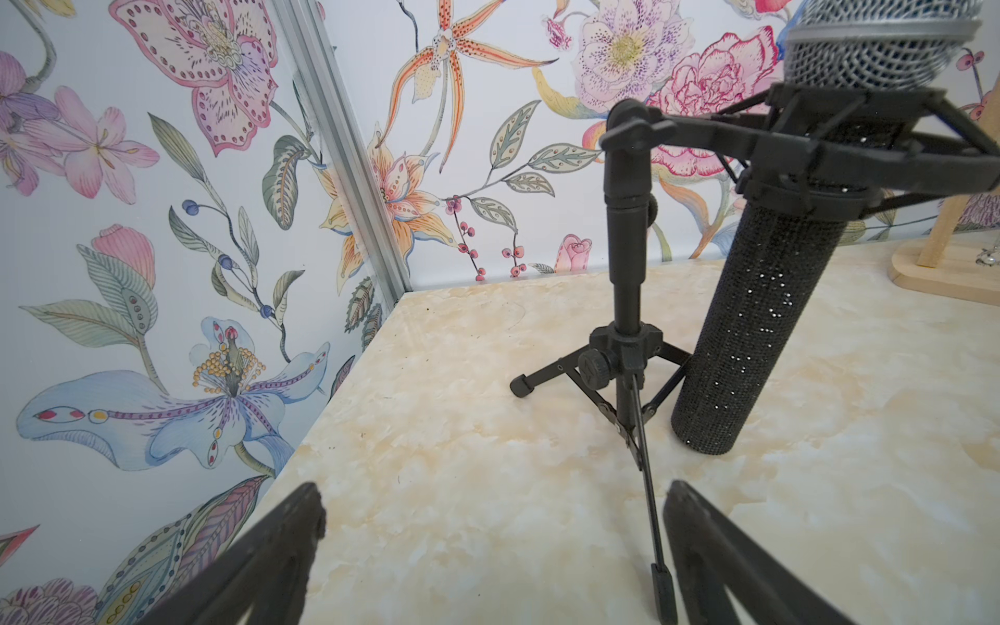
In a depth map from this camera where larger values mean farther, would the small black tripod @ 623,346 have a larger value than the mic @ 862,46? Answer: Yes.
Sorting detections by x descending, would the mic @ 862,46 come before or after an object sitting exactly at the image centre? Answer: Before.
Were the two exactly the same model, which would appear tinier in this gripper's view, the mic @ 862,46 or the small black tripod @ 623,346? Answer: The small black tripod.
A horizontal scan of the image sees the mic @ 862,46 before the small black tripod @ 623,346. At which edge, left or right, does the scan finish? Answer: Left.
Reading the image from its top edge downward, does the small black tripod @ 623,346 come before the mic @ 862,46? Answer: No.
